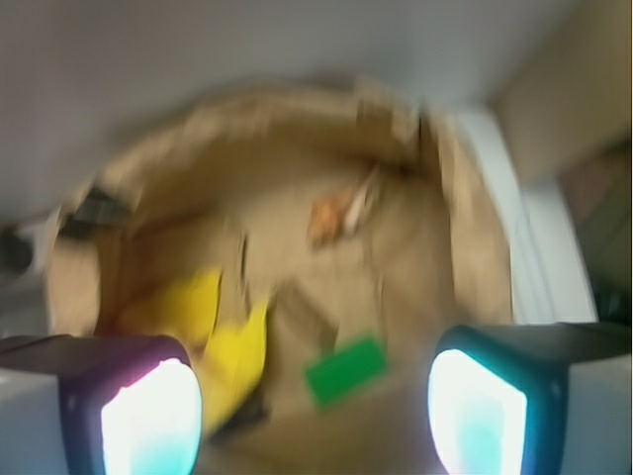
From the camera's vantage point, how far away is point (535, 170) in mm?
237

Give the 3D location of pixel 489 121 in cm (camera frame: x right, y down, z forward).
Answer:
(15.8, -10.2, 26.5)

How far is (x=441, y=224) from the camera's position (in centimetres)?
25.0

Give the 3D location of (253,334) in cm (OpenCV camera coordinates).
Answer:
(-3.5, 6.8, 23.9)

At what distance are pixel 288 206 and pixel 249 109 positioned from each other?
10.2 cm

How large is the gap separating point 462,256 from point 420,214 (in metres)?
0.108

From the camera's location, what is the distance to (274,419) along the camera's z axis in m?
0.243

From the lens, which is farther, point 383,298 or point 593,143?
point 383,298

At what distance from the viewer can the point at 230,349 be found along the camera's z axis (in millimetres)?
238

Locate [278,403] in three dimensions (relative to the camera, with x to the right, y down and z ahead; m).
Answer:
(-0.017, 0.123, 0.246)

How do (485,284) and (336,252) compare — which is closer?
(485,284)

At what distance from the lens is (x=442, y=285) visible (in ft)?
0.819

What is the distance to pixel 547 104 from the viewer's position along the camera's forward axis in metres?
0.210

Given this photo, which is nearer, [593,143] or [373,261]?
[593,143]

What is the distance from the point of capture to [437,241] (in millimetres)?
252

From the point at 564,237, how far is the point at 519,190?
5.5 centimetres

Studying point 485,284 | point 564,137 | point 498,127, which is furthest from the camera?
point 498,127

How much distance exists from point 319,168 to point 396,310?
12.8 centimetres

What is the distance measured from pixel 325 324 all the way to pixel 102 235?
0.166 meters

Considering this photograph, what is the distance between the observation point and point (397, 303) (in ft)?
0.833

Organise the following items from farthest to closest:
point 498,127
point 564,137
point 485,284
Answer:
1. point 498,127
2. point 564,137
3. point 485,284

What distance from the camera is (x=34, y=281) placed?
11.44 inches

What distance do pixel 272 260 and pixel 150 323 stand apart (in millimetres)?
107
